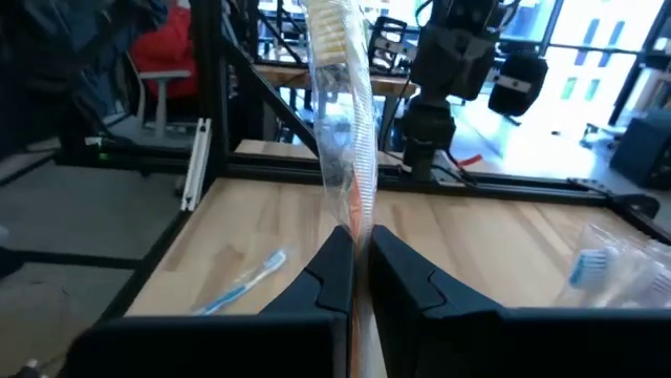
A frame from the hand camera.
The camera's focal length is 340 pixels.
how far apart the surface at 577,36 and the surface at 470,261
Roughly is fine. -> 4847 mm
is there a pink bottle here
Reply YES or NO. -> NO
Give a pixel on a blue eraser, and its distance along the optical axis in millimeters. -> No blue eraser visible
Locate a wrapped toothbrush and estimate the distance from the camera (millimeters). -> 341,116, 110 mm
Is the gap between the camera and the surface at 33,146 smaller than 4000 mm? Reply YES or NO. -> YES
